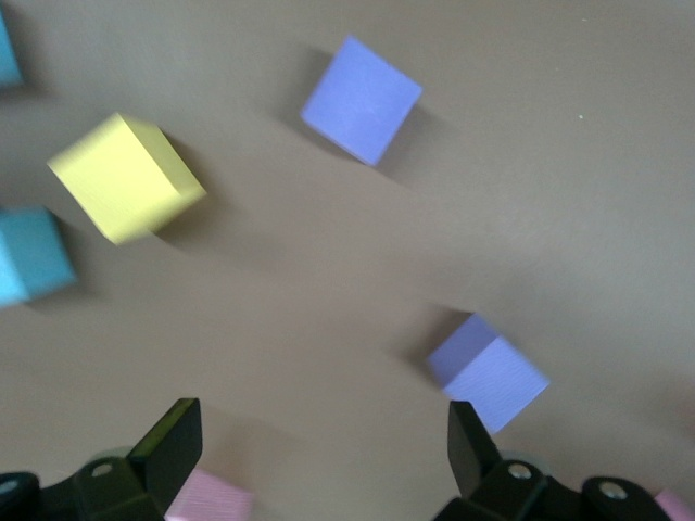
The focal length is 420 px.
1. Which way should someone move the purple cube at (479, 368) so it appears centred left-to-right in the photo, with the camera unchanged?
Left
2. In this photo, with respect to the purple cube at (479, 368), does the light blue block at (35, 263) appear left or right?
Left
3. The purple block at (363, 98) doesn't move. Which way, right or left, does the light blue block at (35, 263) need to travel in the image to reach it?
Right
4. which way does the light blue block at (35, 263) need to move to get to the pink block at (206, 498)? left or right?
Right
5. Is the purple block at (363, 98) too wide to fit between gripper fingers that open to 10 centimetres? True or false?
False
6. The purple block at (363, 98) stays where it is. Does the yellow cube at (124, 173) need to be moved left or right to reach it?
Right
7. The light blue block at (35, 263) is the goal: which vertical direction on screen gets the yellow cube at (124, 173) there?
Down
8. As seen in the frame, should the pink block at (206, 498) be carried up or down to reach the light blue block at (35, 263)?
Up
